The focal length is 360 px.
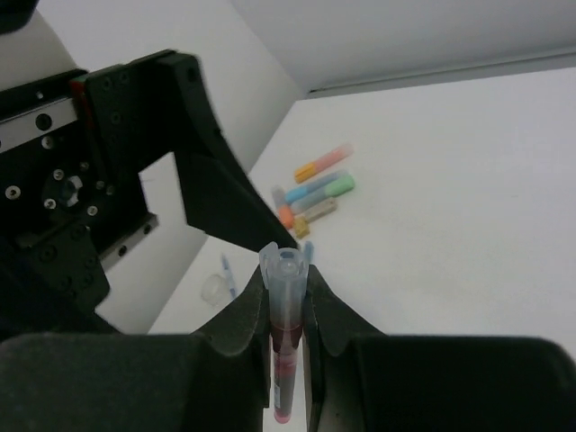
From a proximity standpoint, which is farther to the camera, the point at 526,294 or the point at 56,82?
the point at 526,294

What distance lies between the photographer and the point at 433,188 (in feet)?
1.463

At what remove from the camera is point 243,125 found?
2.759 ft

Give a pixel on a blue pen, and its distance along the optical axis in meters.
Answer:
(227, 270), 0.629 meters

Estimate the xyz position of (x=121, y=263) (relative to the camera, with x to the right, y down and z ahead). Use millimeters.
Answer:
(-356, 93, 732)

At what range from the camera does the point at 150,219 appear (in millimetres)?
201

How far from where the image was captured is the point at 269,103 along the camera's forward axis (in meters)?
0.873

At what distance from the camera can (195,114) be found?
176 mm

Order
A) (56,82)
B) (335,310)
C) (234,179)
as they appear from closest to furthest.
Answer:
(335,310)
(56,82)
(234,179)

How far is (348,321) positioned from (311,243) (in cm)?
44.7

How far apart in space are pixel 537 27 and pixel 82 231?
1.920 feet

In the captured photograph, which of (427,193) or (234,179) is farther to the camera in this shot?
(427,193)

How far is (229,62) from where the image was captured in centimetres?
78.9

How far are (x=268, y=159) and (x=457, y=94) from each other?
382 millimetres

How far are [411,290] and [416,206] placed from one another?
0.371 ft

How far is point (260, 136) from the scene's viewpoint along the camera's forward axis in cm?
87.5

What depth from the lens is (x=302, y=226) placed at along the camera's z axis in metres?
0.550

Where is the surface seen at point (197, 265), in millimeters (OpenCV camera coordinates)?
(-190, 93, 708)
